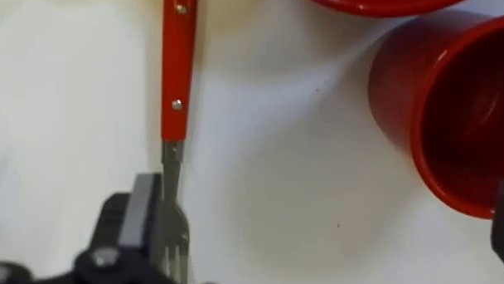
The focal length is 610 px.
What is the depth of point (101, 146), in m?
0.340
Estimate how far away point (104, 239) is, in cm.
12.5
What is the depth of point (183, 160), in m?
0.340
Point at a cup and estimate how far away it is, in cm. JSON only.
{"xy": [493, 87], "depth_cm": 33.1}
